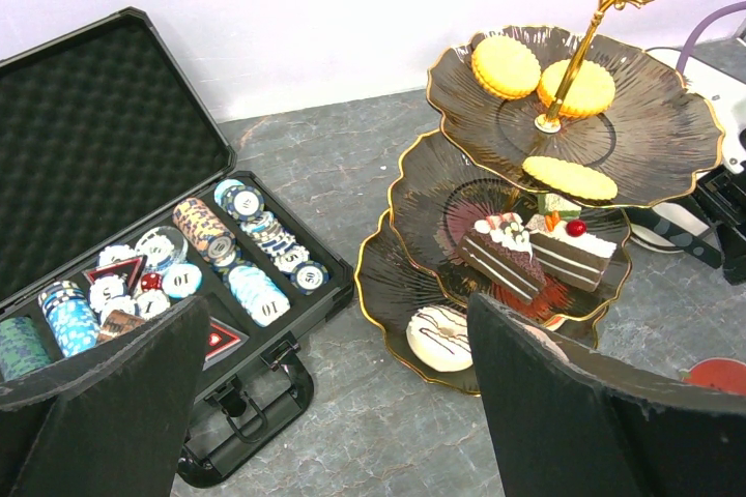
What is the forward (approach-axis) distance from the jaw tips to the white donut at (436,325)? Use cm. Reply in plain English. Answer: The white donut at (436,325): 13.0 cm.
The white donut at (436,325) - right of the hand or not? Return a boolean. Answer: true
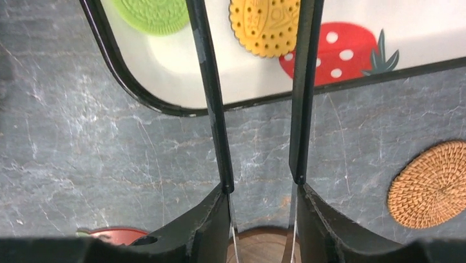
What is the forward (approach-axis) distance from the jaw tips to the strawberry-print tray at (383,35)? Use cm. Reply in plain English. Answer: The strawberry-print tray at (383,35): 9.6 cm.
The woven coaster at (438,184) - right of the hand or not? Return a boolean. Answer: true
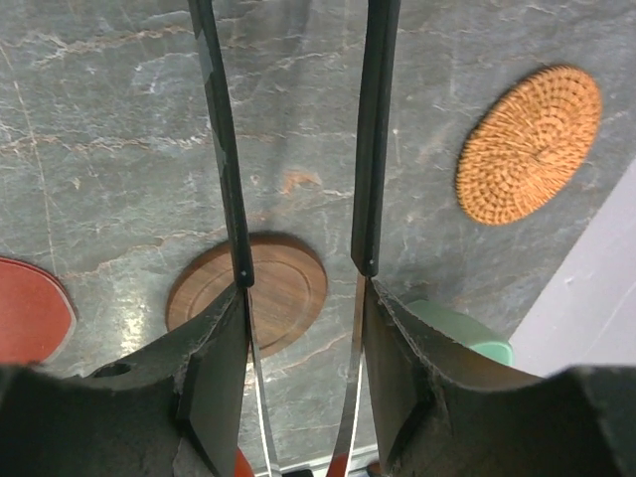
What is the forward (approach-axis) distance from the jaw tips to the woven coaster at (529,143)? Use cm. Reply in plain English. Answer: The woven coaster at (529,143): 11.4 cm.
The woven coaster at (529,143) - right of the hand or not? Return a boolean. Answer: true
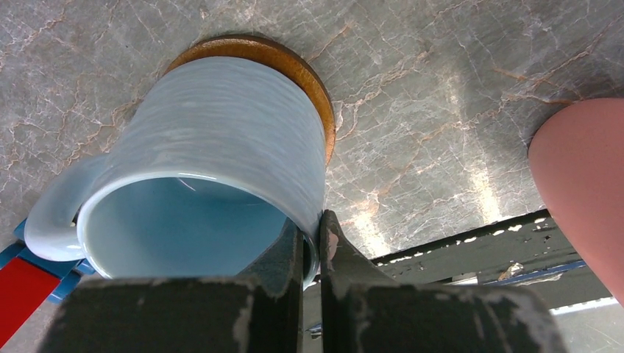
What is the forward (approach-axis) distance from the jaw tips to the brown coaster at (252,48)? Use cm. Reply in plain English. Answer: The brown coaster at (252,48): 7.7 cm.
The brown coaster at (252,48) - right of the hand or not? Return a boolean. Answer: false
